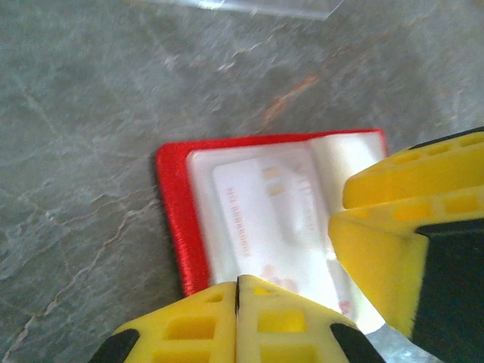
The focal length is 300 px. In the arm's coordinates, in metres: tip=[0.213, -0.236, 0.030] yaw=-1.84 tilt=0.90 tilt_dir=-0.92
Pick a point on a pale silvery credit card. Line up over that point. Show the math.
Pale silvery credit card: at (253, 219)
Going straight down, the gripper lands at: (207, 285)
Offset right in the picture ≈ 0.015 m
Offset up in the picture ≈ 0.025 m
Picture right, in the arm's axes = (cos(yaw), sin(yaw)) = (cos(-1.84), sin(-1.84)) = (-0.266, -0.964)
Picture up, in the arm's axes = (-sin(yaw), cos(yaw)) = (0.964, -0.266)
Move = offset right × picture right + offset up × picture up = 0.015 × (-0.266, -0.964) + 0.025 × (0.964, -0.266) = (0.020, -0.021) m
New position = tip + move = (0.213, -0.236) + (0.020, -0.021) = (0.233, -0.257) m
Distance to move = √(0.020² + (-0.021)²) = 0.029 m
Already lined up (within 0.02 m)? 0.029 ≥ 0.02, so no
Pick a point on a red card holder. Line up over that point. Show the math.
Red card holder: at (172, 204)
Going straight down, the gripper lands at: (207, 285)
Offset right in the picture ≈ -0.016 m
Offset up in the picture ≈ 0.030 m
Picture right, in the arm's axes = (cos(yaw), sin(yaw)) = (cos(-1.84), sin(-1.84)) = (-0.266, -0.964)
Picture up, in the arm's axes = (-sin(yaw), cos(yaw)) = (0.964, -0.266)
Move = offset right × picture right + offset up × picture up = -0.016 × (-0.266, -0.964) + 0.030 × (0.964, -0.266) = (0.033, 0.007) m
New position = tip + move = (0.213, -0.236) + (0.033, 0.007) = (0.246, -0.229) m
Distance to move = √(0.033² + 0.007²) = 0.034 m
Already lined up (within 0.02 m)? 0.034 ≥ 0.02, so no
